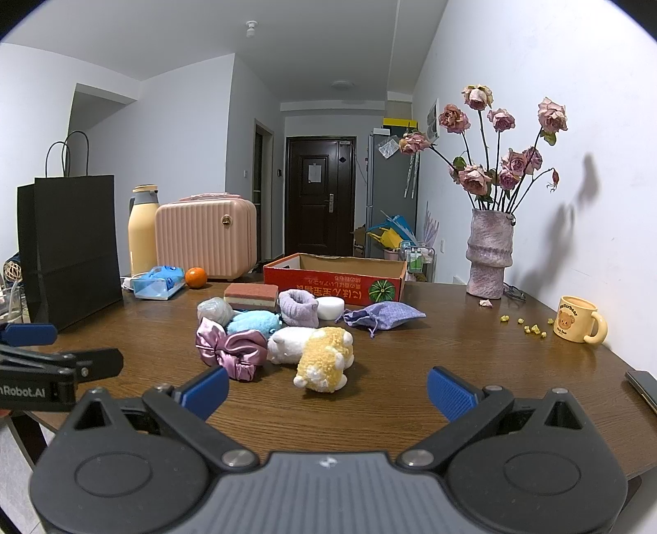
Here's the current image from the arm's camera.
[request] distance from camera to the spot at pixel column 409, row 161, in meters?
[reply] 3.01 m.
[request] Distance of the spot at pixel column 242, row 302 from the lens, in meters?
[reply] 0.55 m.
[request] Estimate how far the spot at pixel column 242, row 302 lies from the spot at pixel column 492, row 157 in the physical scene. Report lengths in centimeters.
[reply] 122 cm.
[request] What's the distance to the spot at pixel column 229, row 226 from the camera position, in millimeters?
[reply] 794 mm.
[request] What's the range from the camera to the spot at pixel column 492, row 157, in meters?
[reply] 1.12 m.
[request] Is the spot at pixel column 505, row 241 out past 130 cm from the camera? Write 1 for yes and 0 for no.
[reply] 0
